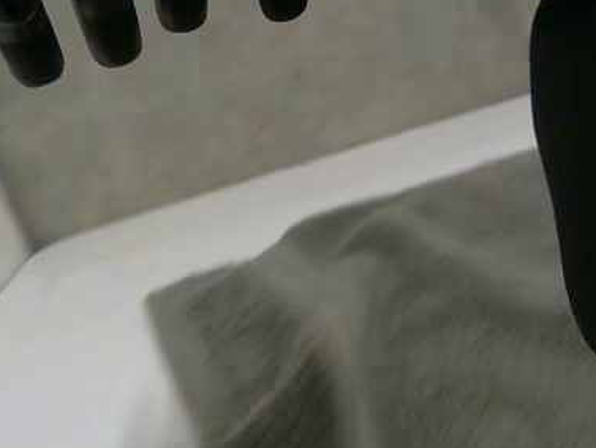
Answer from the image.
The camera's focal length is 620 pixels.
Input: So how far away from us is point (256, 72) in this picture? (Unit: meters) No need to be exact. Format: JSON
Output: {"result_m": 0.70}
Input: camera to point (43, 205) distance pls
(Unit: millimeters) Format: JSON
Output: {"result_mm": 710}
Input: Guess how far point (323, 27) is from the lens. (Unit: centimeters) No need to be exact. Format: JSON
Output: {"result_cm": 69}
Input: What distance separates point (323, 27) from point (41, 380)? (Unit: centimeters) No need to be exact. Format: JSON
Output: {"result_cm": 47}
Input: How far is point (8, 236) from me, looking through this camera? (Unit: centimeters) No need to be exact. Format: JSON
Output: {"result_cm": 67}
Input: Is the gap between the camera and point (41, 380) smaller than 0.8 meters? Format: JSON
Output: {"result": true}
